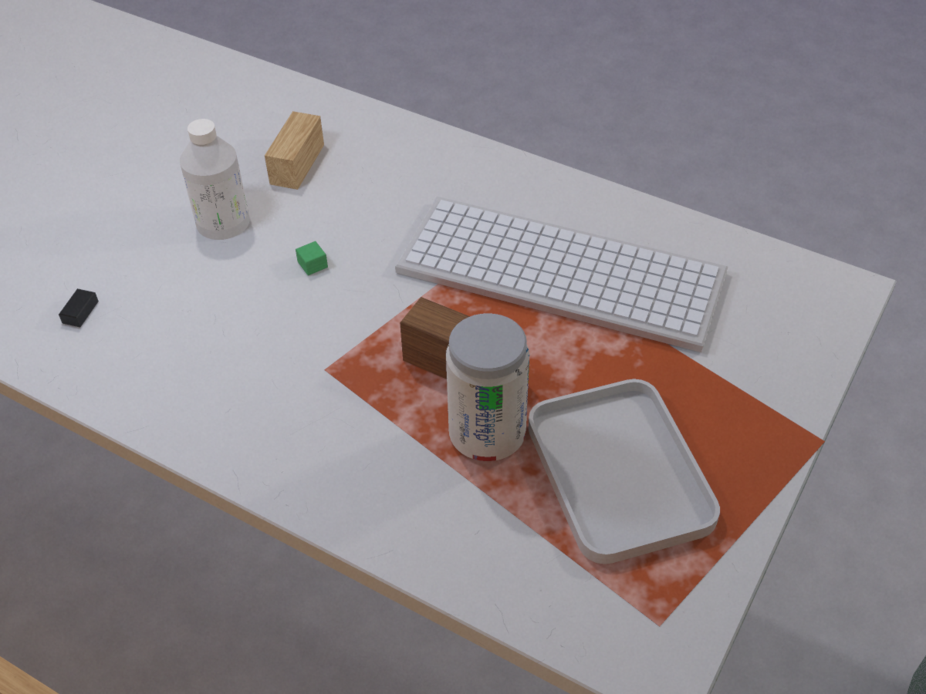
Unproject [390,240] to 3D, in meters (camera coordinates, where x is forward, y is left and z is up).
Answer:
(1.328, 0.086, 0.126)

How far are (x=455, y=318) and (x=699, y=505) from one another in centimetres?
30.8

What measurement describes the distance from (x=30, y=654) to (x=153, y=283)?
0.864 metres

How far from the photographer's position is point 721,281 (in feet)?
4.125

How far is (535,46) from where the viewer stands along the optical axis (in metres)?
2.964

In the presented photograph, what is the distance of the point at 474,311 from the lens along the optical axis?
4.100ft

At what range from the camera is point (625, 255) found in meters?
1.285

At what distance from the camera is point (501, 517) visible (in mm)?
1069

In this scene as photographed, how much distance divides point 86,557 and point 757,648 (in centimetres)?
114.9

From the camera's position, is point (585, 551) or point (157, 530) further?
point (157, 530)

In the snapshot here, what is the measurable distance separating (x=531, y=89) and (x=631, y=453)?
1886 mm

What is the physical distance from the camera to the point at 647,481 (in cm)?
109.0

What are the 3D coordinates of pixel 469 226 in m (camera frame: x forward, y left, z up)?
(1.319, -0.008, 0.143)

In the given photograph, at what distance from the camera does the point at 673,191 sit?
2.569 m

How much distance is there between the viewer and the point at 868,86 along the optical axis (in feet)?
9.273

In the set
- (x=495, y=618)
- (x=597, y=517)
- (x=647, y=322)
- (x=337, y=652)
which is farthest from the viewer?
(x=337, y=652)

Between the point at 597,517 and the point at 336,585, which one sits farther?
the point at 336,585
